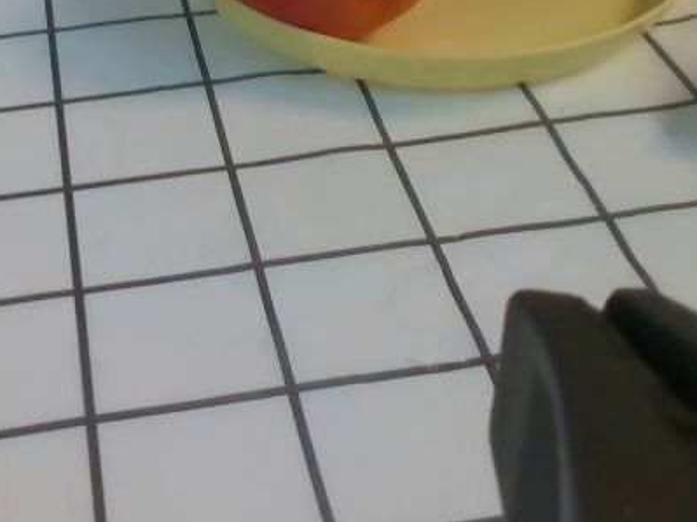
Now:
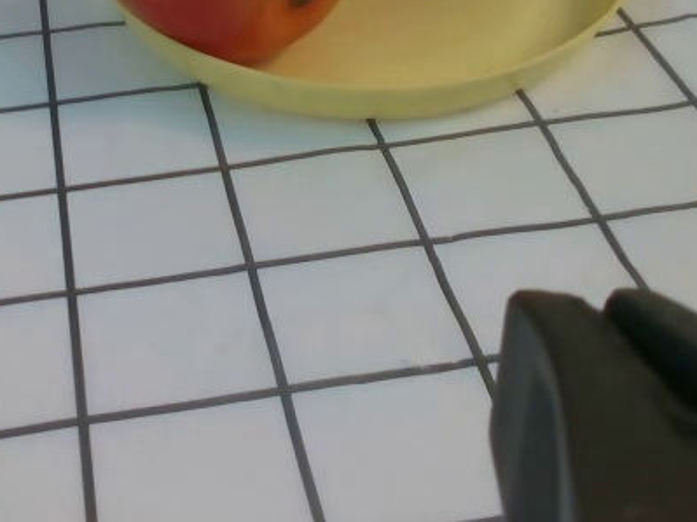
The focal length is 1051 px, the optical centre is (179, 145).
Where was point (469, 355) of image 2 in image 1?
[476, 354]
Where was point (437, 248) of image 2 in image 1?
[444, 247]
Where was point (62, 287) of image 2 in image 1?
[69, 286]
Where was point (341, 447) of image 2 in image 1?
[349, 446]
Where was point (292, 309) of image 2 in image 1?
[299, 308]
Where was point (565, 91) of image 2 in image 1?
[571, 90]
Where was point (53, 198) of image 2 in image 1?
[59, 196]
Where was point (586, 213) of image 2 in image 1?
[593, 211]
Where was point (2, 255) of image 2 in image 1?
[9, 254]
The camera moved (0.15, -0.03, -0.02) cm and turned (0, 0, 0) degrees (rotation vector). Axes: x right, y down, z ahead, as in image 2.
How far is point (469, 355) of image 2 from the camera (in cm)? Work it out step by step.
Match in image 1: (476, 354)
Lens distortion: small
Corrected for the turn = (476, 354) rotated by (0, 0, 0) degrees = (476, 354)
Shift in x = 476 - 469 = 7 px, too small to triangulate
Estimated depth ≈ 24.8 cm
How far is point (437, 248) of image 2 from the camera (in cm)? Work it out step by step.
Match in image 1: (444, 247)
Lens distortion: small
Corrected for the turn = (444, 247) rotated by (0, 0, 0) degrees = (444, 247)
Shift in x = 444 - 437 = 7 px, too small to triangulate
Estimated depth ≈ 27.3 cm
